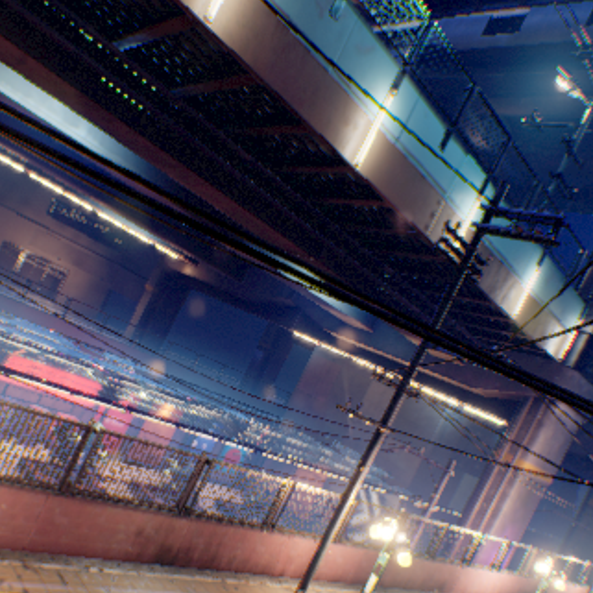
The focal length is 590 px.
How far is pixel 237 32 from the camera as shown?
11.7 meters

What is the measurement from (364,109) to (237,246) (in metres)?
12.4

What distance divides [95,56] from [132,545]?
10.4 metres

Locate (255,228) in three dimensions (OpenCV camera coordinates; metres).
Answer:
(-1.37, -2.06, 18.89)

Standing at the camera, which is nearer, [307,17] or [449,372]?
[307,17]

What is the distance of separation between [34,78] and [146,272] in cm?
4520

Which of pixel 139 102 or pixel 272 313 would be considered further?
pixel 272 313

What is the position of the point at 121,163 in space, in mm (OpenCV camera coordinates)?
(-5969, -4372, 19877)

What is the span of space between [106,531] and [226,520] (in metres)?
2.63

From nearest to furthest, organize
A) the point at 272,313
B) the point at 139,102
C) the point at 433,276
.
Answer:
the point at 139,102
the point at 433,276
the point at 272,313

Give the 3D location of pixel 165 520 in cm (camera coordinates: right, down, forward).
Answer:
(-241, 409, 1022)

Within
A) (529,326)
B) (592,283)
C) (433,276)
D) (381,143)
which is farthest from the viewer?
(592,283)

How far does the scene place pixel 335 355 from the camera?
4512cm

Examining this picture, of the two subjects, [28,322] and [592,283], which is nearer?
[592,283]

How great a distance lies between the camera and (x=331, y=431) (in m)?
42.5

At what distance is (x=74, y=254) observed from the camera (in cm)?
5294

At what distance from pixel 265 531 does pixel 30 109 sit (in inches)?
548

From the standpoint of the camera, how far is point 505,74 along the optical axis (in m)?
34.2

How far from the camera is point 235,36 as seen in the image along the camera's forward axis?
11666 mm

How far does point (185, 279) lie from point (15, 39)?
33.9 metres

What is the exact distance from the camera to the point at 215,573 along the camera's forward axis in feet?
37.0

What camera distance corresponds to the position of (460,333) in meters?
26.4

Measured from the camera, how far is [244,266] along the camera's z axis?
3880cm
